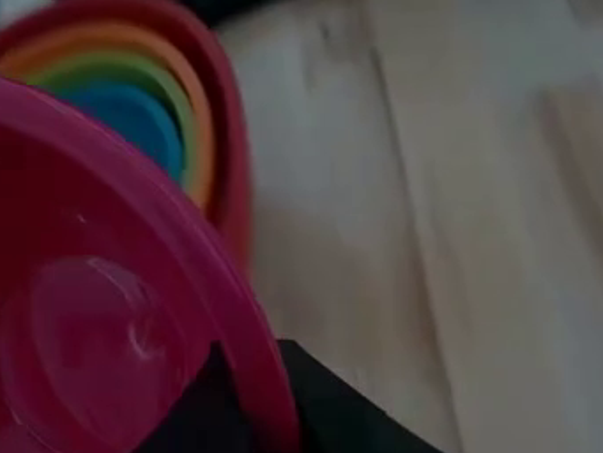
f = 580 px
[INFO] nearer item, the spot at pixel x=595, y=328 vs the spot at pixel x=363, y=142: The spot at pixel x=595, y=328
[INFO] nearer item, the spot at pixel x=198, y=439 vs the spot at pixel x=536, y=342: The spot at pixel x=198, y=439
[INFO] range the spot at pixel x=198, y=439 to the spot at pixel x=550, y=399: 22 cm
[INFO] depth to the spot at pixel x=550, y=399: 25 cm
